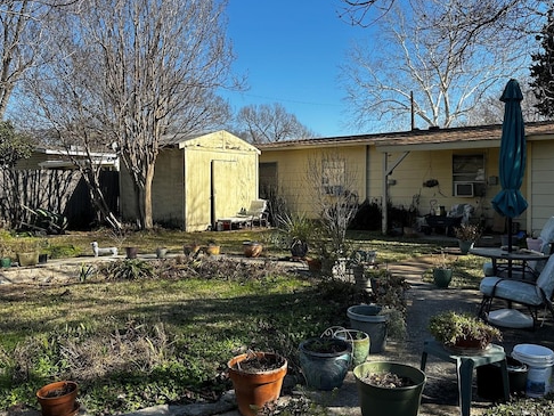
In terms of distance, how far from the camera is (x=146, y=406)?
10.4ft

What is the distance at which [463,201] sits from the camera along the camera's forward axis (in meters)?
12.5

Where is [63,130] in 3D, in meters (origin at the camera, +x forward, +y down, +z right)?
(12.16, -1.97, -5.39)

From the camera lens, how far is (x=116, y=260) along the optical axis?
794cm

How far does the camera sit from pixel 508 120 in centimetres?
537

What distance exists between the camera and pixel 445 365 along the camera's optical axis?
3.88m

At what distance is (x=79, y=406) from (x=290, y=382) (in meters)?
1.39

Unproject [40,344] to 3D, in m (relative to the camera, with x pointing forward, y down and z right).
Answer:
(4.07, 1.14, -1.96)

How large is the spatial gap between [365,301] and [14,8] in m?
5.70

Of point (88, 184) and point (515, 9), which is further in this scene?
point (88, 184)

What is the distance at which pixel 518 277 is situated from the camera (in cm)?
534

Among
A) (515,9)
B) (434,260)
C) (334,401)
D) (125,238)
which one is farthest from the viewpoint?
(125,238)

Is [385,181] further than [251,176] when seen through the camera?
No

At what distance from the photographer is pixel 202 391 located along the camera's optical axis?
11.1 feet

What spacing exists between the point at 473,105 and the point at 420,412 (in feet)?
82.1

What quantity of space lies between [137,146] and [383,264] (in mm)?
7561

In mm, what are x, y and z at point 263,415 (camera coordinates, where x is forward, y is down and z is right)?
(2373, 1030, -62)

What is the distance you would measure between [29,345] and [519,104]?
5615 millimetres

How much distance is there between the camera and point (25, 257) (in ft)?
27.5

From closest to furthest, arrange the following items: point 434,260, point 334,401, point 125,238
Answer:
1. point 334,401
2. point 434,260
3. point 125,238

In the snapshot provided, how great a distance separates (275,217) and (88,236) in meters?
4.93

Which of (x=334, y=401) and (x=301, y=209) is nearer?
(x=334, y=401)

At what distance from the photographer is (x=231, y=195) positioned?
1427cm
